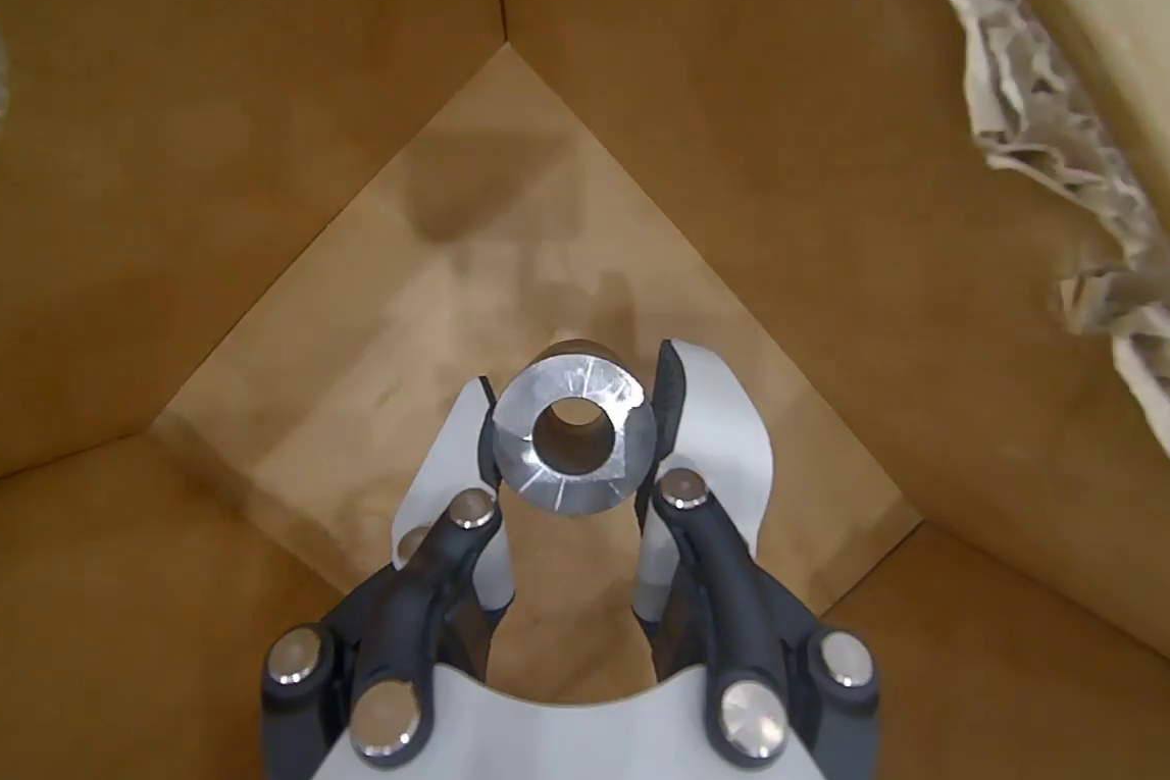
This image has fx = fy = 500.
- the short metal cylinder @ (619, 463) breadth (cm): 3.6
- the short metal cylinder @ (619, 463) depth from viewpoint (cm): 11.0
